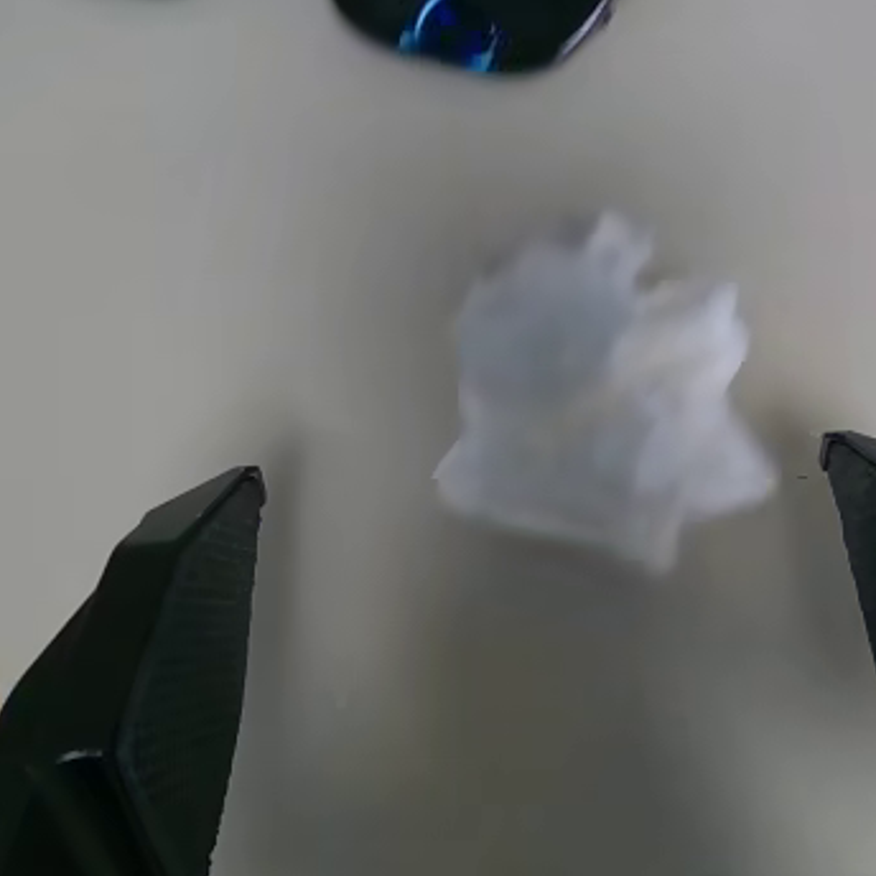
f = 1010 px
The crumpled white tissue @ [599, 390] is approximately 5 centimeters in width.
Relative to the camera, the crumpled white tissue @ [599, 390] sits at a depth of 16 centimeters.
